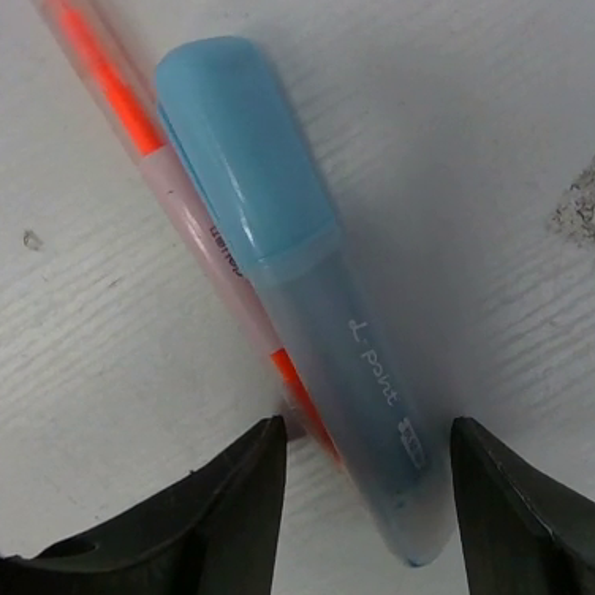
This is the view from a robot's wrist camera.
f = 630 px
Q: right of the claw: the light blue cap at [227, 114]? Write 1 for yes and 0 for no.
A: 0
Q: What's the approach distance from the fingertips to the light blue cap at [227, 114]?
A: About 0.7 inches, forward only.
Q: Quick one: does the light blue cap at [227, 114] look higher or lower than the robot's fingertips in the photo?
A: The light blue cap at [227, 114] is higher in the photo.
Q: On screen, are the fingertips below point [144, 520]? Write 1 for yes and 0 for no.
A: 0.
